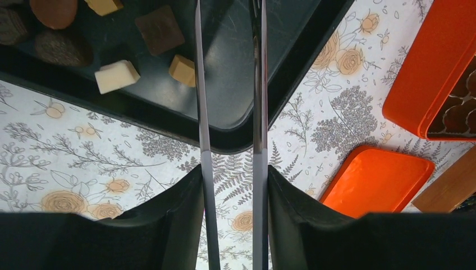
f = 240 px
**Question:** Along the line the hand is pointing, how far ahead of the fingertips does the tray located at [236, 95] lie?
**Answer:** ~10.2 centimeters

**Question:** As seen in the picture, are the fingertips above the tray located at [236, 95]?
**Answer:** no

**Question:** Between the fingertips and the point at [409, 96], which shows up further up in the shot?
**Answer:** the point at [409, 96]

